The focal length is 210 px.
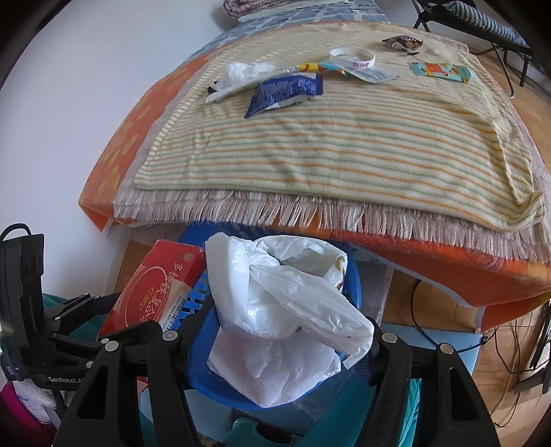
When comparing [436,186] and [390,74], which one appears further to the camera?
[390,74]

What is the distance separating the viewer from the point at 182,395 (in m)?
0.046

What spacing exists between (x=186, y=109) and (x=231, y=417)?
0.686 m

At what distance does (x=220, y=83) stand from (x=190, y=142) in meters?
0.116

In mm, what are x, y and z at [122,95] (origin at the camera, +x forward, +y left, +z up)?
(578, 680, 634)

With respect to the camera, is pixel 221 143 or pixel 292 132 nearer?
pixel 292 132

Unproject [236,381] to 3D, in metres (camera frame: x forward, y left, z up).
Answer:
(0.108, 0.025, -0.088)

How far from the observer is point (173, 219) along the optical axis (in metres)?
0.217

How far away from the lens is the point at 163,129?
0.923 feet

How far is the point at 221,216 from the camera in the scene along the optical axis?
0.187 meters

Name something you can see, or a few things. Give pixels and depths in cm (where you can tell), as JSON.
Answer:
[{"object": "basket", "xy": [200, 375]}, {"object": "crumpled white plastic bag", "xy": [276, 303], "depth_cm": 9.1}, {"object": "white wristband", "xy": [353, 57]}, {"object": "brown wrapper", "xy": [401, 43]}, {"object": "teal packet", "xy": [441, 72]}, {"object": "blue wrapper", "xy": [286, 91], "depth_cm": 18.4}]

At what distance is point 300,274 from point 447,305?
432 millimetres

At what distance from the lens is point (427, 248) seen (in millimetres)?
125

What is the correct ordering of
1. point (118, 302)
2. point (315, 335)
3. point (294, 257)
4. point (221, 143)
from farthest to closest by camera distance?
point (221, 143) → point (118, 302) → point (294, 257) → point (315, 335)

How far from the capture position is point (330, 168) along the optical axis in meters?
0.161

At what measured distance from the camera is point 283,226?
6.53 inches

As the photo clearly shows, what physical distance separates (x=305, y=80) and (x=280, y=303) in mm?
223

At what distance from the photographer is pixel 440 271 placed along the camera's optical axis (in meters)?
0.214
